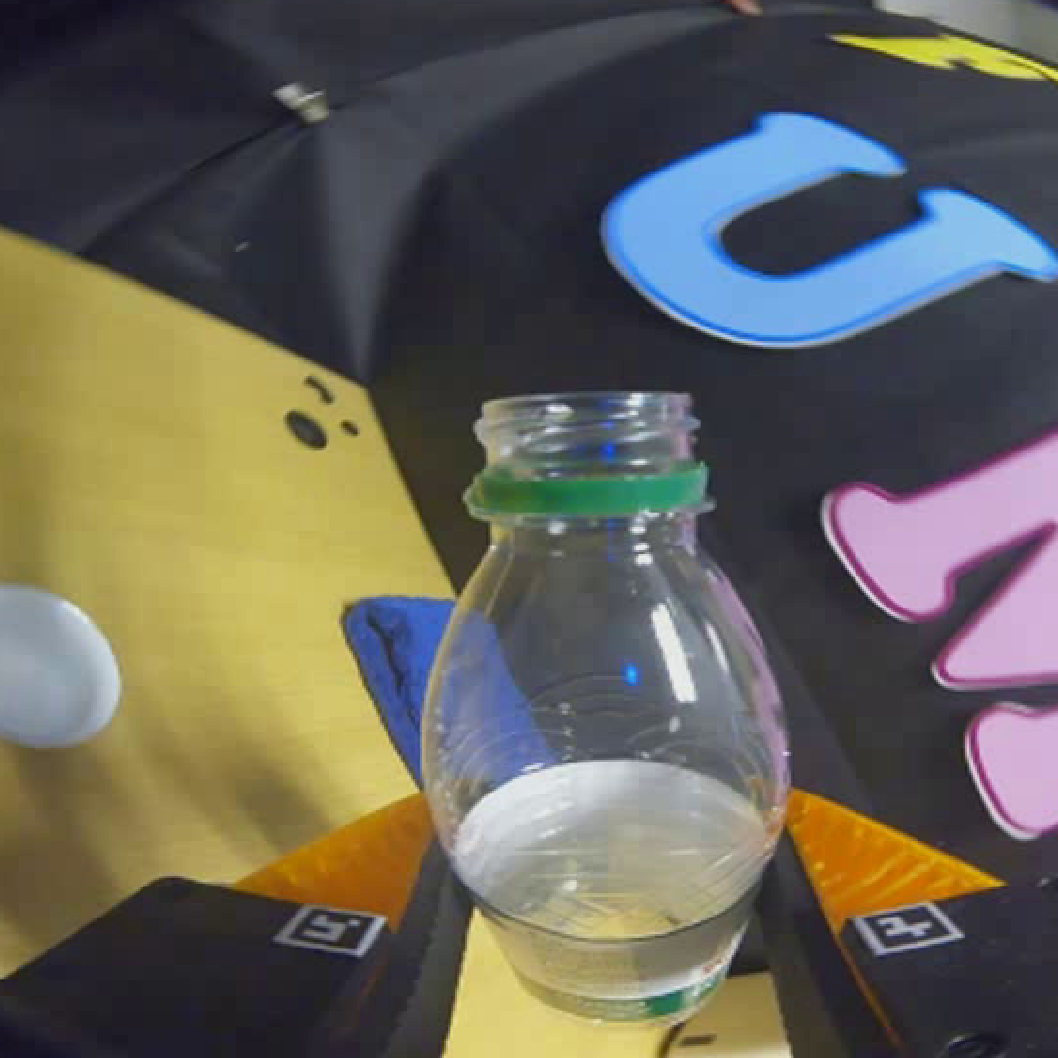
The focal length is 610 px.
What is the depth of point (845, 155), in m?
0.36
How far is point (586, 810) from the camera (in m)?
0.09
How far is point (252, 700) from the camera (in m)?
0.28
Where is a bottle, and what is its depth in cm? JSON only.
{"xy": [603, 737], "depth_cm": 8.7}
